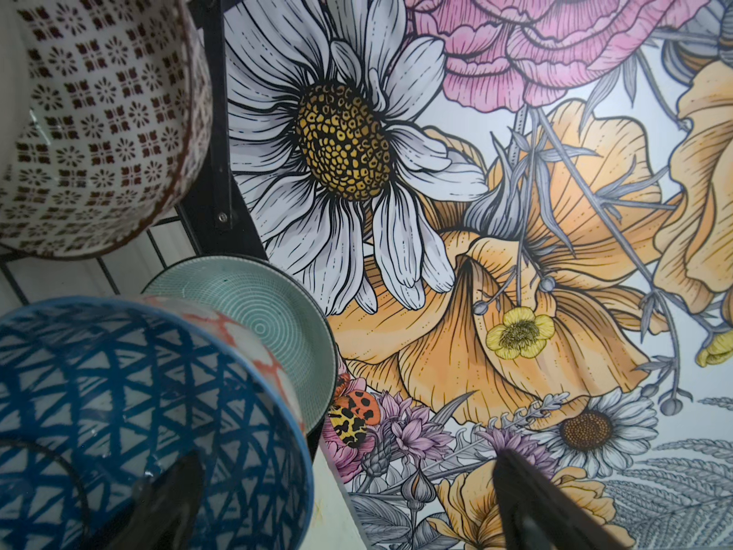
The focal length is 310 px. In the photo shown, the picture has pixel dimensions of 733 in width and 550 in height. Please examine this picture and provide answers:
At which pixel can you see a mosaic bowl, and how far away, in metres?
[109, 133], 0.143 metres

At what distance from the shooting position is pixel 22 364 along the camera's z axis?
0.309 feet

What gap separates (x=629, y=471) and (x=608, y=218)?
29.1 centimetres

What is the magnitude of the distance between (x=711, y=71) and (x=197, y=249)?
0.400 metres

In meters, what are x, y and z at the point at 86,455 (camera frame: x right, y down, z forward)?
(-0.119, 0.071, 0.120)

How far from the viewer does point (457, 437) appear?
1.246 feet

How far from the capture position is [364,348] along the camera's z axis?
1.167 ft

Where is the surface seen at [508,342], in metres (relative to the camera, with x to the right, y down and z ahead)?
(0.151, 0.069, 0.335)

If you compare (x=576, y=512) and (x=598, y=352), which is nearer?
(x=576, y=512)

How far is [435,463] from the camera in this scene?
1.300 ft

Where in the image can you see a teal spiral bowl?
(252, 323)

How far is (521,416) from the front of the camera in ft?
1.185

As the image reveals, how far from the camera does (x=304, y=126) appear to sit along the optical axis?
29.1 centimetres

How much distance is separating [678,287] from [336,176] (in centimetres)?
33.5

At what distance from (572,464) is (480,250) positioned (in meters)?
0.280

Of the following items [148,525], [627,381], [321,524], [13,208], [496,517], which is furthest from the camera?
[496,517]

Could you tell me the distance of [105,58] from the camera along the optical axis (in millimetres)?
135

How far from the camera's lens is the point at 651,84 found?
26.1cm

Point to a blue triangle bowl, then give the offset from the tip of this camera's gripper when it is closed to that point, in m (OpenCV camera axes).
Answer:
(123, 418), offset (-0.104, 0.005, 0.039)

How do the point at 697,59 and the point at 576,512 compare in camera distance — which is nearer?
the point at 576,512
